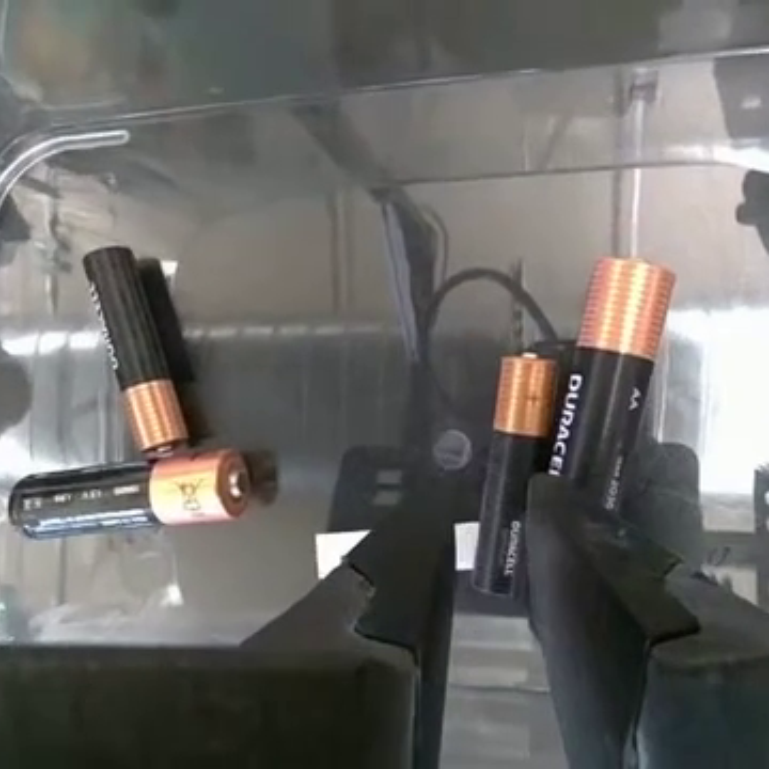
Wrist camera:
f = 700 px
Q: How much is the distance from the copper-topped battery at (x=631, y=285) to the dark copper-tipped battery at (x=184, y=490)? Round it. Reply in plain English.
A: About 0.10 meters.
